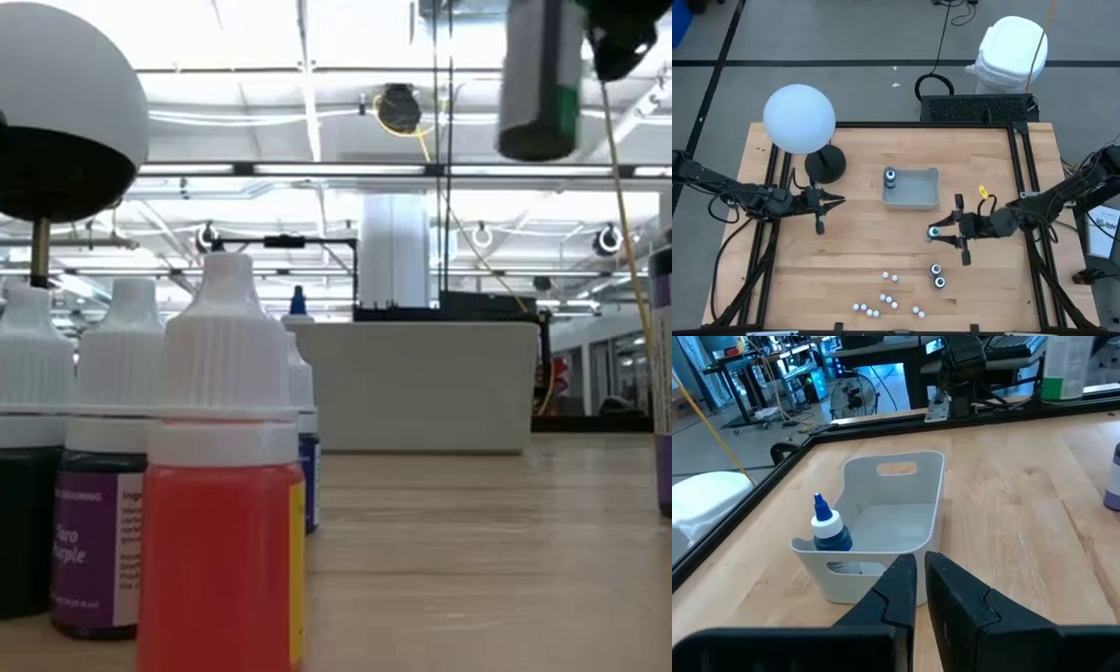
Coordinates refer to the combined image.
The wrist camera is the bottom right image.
1. How far should the hand move laterally to line up with the blue-tipped bottle @ [827, 530]?
2.6 in to the left
2. How far to go forward till I'm level with the blue-tipped bottle @ [827, 530]?
around 6.1 in
